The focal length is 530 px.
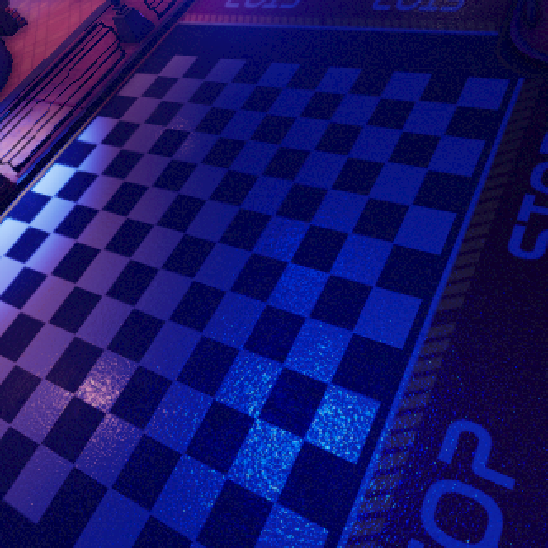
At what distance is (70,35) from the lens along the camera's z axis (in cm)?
1870

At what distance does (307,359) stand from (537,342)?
3672 millimetres

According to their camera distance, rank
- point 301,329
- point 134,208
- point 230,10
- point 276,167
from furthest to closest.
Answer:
point 230,10 → point 134,208 → point 276,167 → point 301,329

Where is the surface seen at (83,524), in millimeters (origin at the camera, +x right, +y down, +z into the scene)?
(-2824, 3771, 9300)

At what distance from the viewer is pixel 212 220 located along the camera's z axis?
459 inches

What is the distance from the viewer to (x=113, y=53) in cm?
1623

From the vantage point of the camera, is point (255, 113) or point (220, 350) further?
point (255, 113)

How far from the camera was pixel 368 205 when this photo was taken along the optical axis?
10149mm

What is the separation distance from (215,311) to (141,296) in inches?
72.5

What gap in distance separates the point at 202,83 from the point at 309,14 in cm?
367

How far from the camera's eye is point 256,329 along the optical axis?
978 centimetres

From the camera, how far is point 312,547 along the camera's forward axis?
7658 mm

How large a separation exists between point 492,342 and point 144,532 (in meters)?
5.94

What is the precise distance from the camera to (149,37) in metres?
16.7

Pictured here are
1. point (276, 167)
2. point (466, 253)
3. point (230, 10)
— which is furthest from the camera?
point (230, 10)

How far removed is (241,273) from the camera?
10.6m

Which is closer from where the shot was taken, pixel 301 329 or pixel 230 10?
pixel 301 329

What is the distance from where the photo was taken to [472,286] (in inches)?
332

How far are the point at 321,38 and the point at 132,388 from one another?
9.73m

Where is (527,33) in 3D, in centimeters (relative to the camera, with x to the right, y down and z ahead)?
(564, -536, 1051)

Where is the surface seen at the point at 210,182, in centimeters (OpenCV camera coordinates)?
(-138, -216, 1230)

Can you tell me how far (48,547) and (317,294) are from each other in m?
5.62
